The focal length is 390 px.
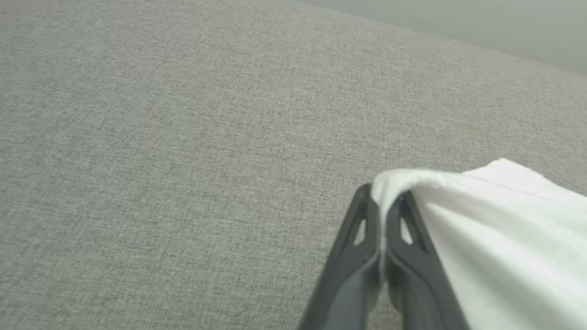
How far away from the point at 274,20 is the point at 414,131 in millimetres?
172

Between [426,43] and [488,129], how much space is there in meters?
0.142

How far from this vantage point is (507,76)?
333 millimetres

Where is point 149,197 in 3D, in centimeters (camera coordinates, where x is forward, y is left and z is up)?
(19.6, 6.7, -1.5)

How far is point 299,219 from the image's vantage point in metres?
0.193

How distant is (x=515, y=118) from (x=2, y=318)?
12.44 inches

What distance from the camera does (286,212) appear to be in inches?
7.72

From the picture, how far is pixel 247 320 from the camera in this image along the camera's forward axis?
0.525 feet

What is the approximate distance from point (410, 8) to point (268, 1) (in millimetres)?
325

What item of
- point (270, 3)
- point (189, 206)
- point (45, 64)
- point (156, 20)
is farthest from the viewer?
point (270, 3)

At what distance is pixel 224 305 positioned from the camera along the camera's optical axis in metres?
0.164

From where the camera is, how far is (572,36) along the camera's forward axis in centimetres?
57.4

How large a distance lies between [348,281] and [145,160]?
0.165 m

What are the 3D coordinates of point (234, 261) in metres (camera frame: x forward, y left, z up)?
(0.177, 0.025, -0.042)

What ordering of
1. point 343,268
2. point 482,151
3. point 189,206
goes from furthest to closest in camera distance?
point 482,151 → point 189,206 → point 343,268

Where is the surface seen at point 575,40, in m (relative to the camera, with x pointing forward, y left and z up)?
(0.577, -0.477, 0.215)

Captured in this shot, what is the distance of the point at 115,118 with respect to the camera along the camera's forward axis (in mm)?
232

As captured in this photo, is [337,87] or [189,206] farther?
[337,87]

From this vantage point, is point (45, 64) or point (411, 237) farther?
point (45, 64)

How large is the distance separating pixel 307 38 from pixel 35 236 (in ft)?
0.764

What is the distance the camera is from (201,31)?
1.024 feet

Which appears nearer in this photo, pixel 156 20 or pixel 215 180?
pixel 215 180

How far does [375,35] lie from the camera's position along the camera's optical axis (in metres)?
0.359
